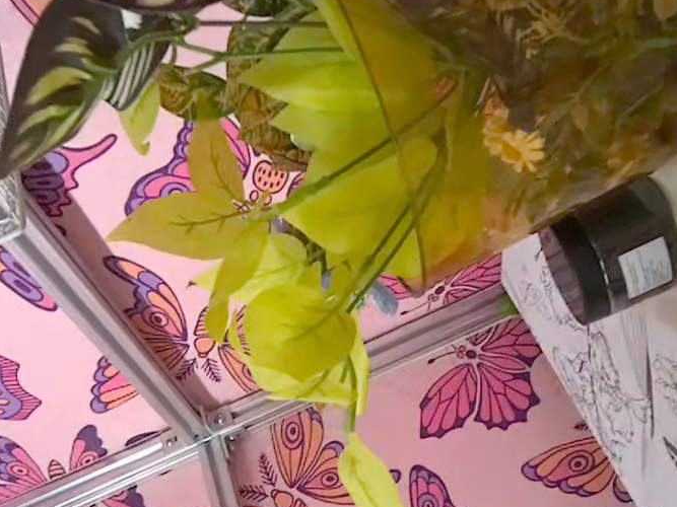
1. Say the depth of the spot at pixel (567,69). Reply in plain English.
I'd estimate 28.0 cm.
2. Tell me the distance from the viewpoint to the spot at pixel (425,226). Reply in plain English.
The camera is 28.9 cm from the spot at pixel (425,226).
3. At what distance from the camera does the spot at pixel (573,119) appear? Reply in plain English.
It's about 28.6 cm away.
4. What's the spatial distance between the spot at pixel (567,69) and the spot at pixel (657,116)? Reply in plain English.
roughly 5.1 cm
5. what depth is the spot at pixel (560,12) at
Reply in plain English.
I'd estimate 27.8 cm.
